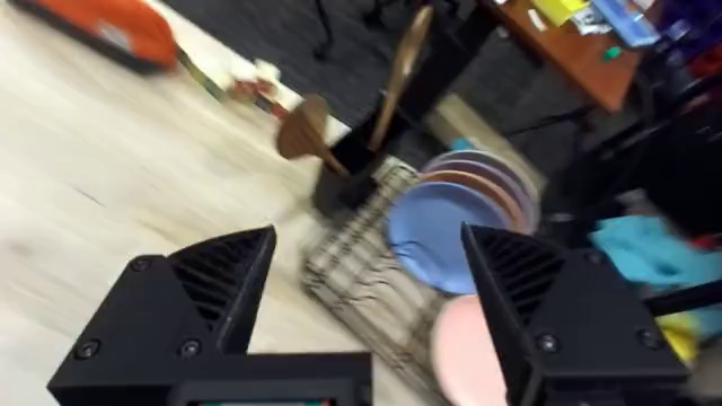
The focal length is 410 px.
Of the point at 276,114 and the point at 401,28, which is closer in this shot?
the point at 276,114

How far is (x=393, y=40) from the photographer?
7.272 feet

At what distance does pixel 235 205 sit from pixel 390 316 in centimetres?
26.2

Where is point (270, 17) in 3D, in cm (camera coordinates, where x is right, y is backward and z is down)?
(-44.4, -191.0, -83.5)

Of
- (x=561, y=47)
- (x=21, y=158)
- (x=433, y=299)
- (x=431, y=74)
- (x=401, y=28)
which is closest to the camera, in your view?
(x=21, y=158)

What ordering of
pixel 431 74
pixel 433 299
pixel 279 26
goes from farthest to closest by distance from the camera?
pixel 279 26 → pixel 431 74 → pixel 433 299

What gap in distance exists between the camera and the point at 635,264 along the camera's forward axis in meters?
1.744

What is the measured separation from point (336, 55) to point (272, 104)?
1464mm

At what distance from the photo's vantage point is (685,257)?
1820 millimetres

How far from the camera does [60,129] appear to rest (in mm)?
508

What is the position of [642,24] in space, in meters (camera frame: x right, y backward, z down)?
(1.180, -1.756, -0.740)

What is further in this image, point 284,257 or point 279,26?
point 279,26

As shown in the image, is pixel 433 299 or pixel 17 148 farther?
pixel 433 299

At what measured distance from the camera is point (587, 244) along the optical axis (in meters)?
1.860

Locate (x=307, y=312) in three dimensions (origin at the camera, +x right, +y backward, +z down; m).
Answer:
(-0.075, -0.530, 0.149)

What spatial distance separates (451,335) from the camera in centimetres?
55.5

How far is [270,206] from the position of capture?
1.889 ft

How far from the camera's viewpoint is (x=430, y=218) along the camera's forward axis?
0.564m

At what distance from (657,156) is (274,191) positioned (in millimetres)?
2157

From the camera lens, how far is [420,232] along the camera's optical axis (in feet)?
1.898

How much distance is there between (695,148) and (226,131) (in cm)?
215.8

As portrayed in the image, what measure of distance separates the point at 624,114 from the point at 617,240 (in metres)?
1.597

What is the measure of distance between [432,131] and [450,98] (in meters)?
0.341
